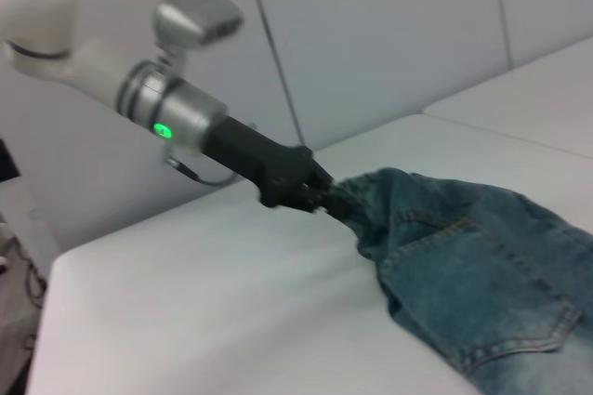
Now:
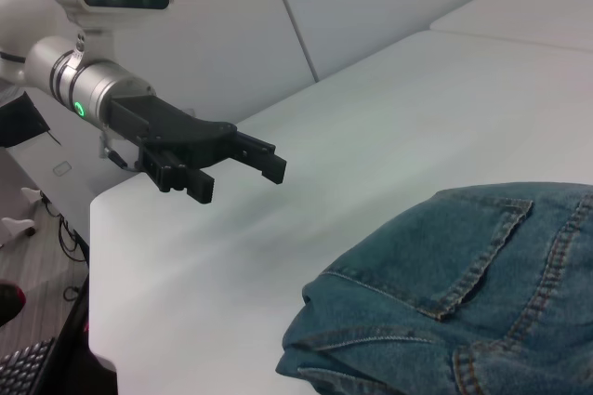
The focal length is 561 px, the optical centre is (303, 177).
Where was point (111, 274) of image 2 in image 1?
[59, 350]
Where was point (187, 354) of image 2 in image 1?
out of view
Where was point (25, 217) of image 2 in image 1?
out of view
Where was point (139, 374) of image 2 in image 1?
out of view
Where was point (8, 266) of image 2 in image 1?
out of view
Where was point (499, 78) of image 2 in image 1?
[492, 174]
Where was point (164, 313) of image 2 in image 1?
out of view
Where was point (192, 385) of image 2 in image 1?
out of view
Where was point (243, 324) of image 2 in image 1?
out of view
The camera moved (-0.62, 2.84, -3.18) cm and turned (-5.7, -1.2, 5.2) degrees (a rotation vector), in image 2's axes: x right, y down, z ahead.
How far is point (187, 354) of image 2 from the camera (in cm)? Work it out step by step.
In image 1: out of view, so can't triangulate
Depth ~ 43.0 cm
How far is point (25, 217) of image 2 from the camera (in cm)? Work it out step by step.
In image 1: out of view, so can't triangulate
Depth ~ 307.4 cm
